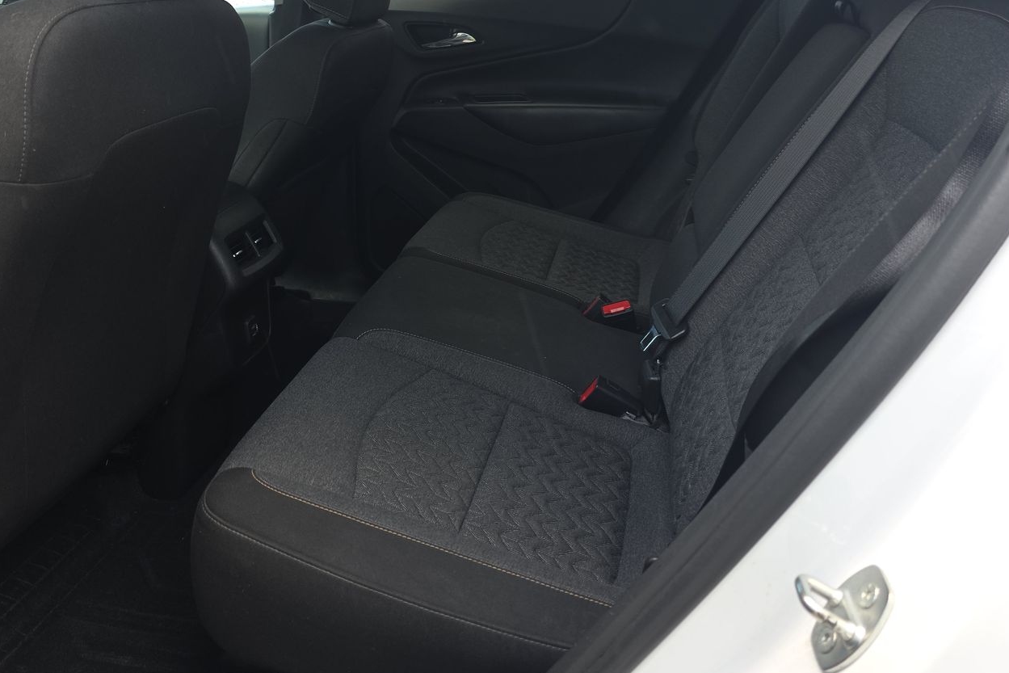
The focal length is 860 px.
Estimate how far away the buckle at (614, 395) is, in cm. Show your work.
Endpoints: (579, 395), (643, 415)
Real size ≈ 9.0 cm
Size in the image = √((643 - 579)² + (415 - 395)²) = 67 px
Depth = focal length × real size / size in the image = 860 × 9.0 / 67 = 115.5 cm
